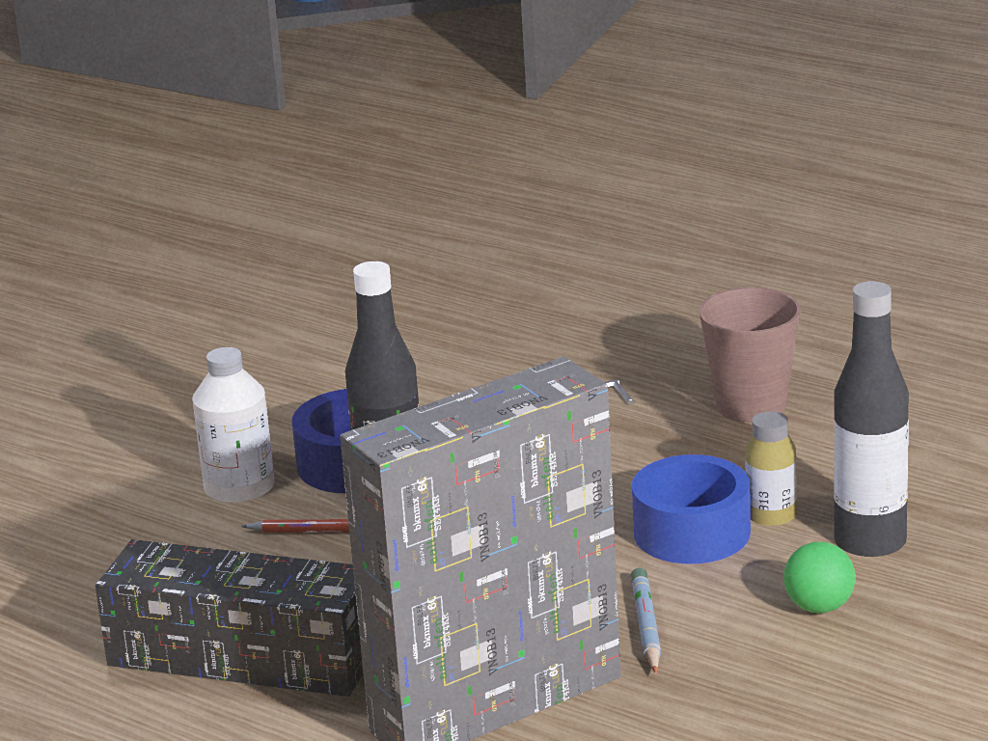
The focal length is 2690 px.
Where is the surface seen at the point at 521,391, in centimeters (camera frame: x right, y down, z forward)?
(2.0, 1.5, 196.3)

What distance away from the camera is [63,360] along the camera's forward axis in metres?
2.623

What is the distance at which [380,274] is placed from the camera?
221.6cm

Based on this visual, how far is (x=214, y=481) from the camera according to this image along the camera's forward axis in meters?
2.357

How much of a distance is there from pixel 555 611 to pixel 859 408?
0.320 m

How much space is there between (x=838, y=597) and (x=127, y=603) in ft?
1.834

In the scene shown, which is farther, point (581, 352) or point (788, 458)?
point (581, 352)

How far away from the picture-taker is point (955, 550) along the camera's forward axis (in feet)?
7.284

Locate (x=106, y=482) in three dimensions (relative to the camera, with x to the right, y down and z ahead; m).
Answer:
(-0.346, 0.100, 2.404)

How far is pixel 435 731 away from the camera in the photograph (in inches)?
78.79

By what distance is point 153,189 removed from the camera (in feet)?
9.771

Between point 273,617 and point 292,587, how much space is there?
0.031 meters

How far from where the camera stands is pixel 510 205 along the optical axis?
2882mm

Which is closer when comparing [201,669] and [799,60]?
[201,669]

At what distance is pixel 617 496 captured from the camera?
7.644ft

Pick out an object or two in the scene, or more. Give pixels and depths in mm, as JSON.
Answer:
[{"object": "box", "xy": [484, 554], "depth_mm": 1962}]

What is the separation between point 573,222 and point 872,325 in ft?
2.434

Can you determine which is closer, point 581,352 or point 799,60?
point 581,352
